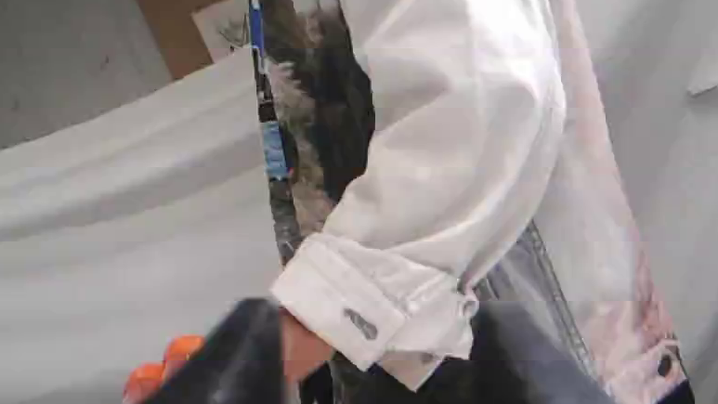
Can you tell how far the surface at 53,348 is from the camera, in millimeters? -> Roughly 1309 mm from the viewpoint.
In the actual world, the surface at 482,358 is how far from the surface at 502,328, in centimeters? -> They're about 0.7 cm apart.
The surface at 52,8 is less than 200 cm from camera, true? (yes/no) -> no
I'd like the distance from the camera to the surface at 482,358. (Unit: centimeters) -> Depth: 9.7 cm.
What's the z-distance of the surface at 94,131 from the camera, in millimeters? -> Estimated at 1261 mm.
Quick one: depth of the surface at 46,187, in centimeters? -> Depth: 128.2 cm.
